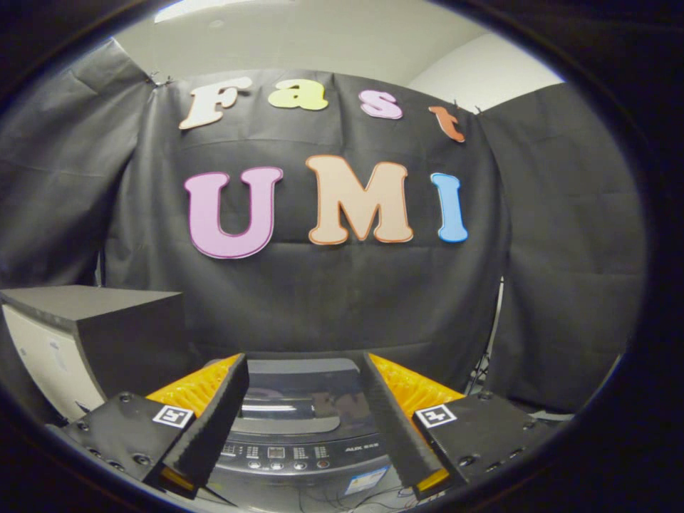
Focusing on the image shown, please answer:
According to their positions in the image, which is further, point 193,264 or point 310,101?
point 310,101

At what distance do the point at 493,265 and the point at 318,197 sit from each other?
654 millimetres

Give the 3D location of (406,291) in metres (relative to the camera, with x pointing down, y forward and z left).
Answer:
(0.106, 0.620, -0.179)

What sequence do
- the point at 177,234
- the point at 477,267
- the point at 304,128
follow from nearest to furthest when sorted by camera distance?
the point at 177,234, the point at 304,128, the point at 477,267

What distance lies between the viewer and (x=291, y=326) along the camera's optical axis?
0.550 meters

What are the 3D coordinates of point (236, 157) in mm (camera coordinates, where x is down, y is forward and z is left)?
(-319, 544, 281)

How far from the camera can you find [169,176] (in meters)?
0.504

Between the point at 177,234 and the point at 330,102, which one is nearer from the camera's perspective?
the point at 177,234

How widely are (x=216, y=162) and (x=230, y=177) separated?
3.04 inches

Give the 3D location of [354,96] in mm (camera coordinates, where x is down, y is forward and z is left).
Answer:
(-659, 648, -71)

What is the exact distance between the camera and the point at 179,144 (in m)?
0.510

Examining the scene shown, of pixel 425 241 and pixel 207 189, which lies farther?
pixel 425 241

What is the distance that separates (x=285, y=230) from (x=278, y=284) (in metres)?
0.153

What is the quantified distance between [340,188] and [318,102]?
1.301ft

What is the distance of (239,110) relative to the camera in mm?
556

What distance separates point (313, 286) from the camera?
1.853 ft

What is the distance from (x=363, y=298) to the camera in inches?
23.23

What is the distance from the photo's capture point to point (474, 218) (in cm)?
70.5

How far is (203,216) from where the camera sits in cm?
51.9

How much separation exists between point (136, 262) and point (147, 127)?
1.827 feet

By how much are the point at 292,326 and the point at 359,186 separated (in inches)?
17.85

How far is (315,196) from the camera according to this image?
57.4cm

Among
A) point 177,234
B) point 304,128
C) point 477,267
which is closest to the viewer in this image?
point 177,234
